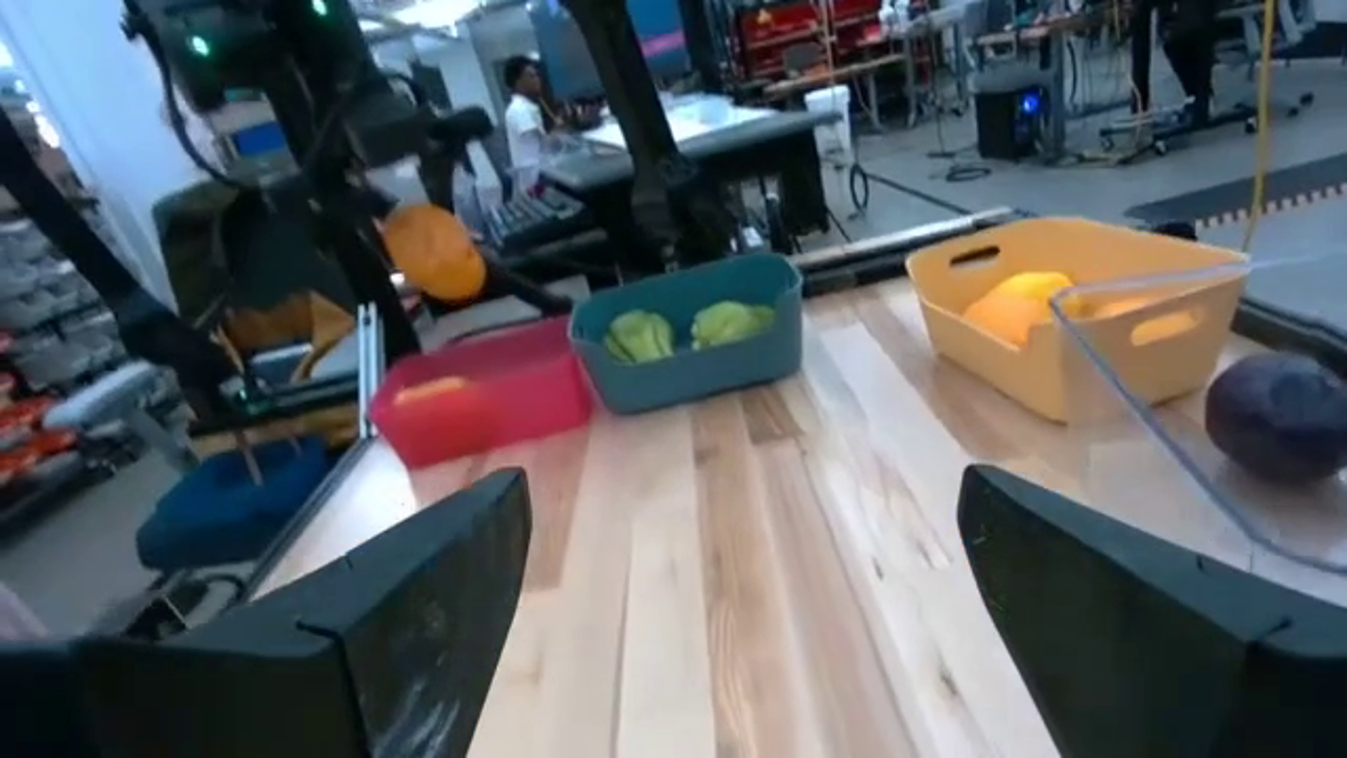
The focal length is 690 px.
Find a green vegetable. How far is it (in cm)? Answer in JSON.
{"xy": [638, 340], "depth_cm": 61.9}
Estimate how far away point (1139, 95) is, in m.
4.168
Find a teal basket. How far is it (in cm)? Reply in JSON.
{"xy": [754, 281], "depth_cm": 66.6}
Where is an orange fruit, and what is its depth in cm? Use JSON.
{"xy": [428, 238], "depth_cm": 56.0}
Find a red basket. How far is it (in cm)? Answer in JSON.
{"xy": [520, 401], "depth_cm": 58.1}
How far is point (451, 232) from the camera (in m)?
0.569
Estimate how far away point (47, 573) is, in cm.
241.2
